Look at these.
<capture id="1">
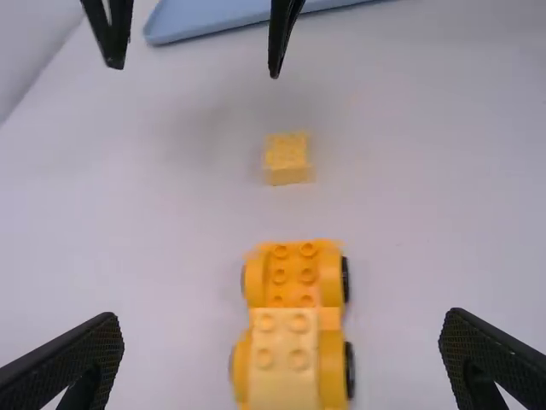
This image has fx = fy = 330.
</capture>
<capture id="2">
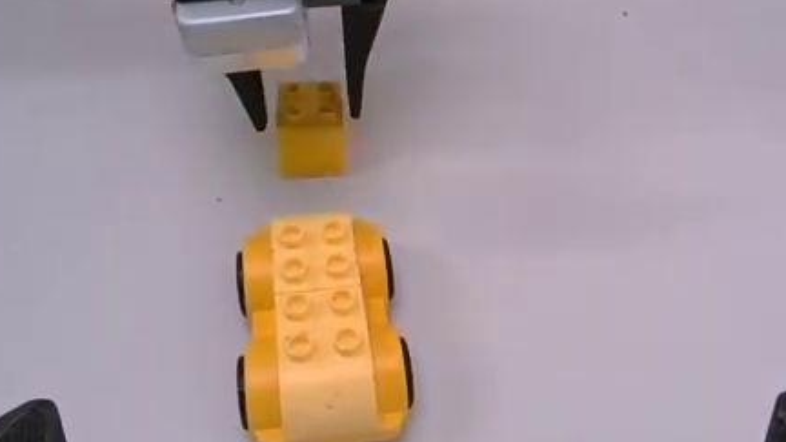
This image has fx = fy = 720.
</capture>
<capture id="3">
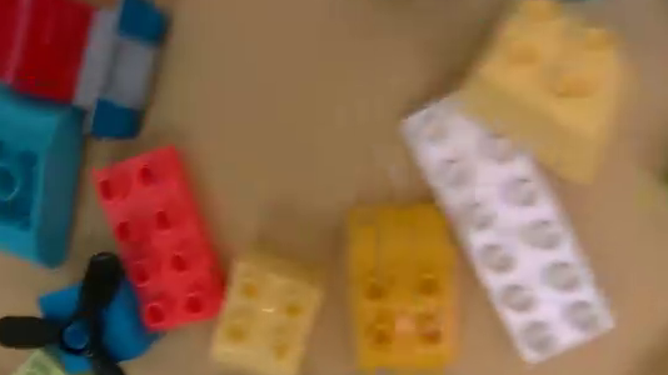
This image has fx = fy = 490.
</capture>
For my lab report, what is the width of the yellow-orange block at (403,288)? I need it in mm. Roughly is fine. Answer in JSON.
{"value_mm": 34}
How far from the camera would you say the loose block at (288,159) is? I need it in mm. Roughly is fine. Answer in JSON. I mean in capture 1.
{"value_mm": 248}
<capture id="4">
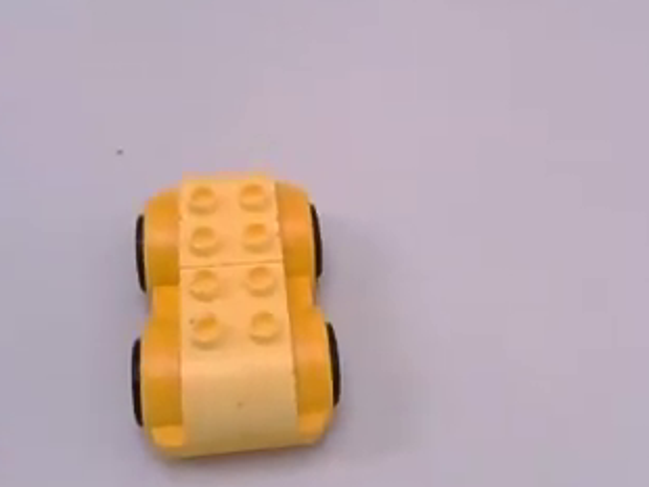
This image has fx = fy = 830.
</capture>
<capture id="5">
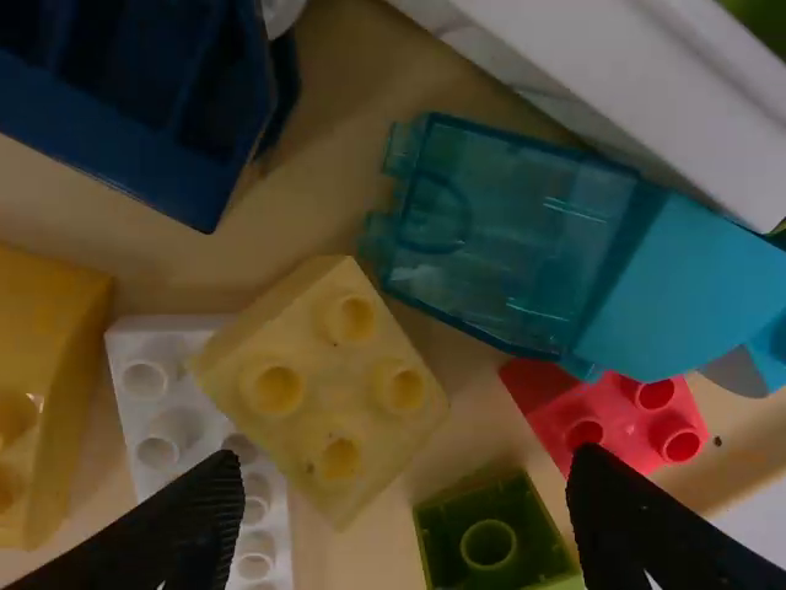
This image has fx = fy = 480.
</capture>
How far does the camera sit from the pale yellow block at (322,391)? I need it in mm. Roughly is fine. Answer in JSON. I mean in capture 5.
{"value_mm": 87}
